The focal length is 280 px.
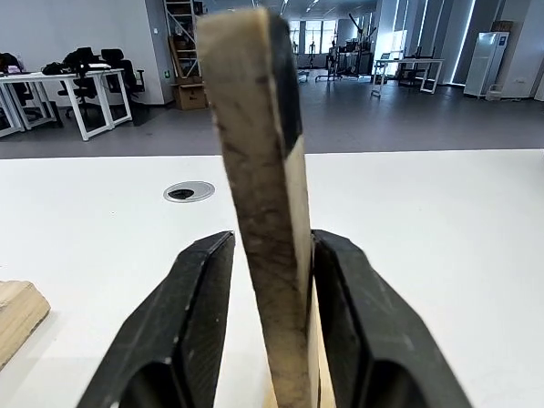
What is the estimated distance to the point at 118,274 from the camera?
0.20 meters

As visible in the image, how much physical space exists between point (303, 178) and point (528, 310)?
197mm

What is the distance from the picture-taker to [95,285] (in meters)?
0.19

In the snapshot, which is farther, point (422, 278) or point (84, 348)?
point (422, 278)

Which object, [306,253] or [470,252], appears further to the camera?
[470,252]

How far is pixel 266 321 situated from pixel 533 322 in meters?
0.19

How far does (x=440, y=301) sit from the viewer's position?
6.98 inches

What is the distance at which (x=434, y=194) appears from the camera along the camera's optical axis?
314 millimetres

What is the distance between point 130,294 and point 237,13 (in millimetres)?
190

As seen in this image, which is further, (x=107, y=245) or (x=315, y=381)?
(x=107, y=245)

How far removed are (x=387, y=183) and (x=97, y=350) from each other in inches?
12.76

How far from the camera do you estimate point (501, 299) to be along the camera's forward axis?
17.9 centimetres

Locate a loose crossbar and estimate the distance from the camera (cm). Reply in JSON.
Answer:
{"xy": [260, 168], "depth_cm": 5.5}

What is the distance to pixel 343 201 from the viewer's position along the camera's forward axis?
302 millimetres

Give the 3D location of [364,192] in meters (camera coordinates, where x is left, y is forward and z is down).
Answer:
(-0.106, 0.319, -0.013)

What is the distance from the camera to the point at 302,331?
0.236ft

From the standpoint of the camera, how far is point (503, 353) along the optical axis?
145 millimetres

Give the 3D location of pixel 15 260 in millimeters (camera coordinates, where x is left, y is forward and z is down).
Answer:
(205, 220, 46)
